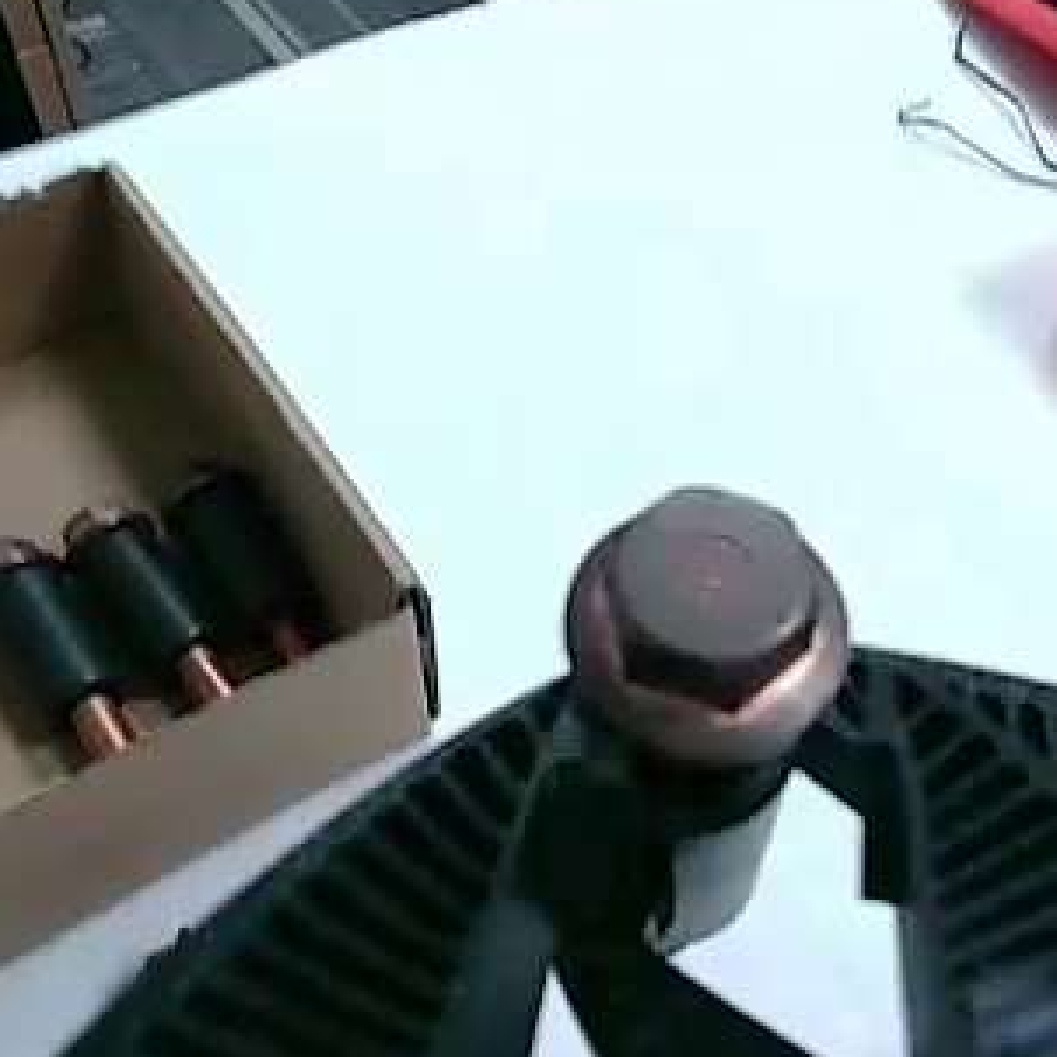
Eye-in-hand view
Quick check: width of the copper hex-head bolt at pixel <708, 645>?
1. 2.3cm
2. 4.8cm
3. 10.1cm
1. 2.3cm
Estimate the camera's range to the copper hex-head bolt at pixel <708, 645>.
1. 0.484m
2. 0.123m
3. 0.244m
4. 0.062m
2. 0.123m
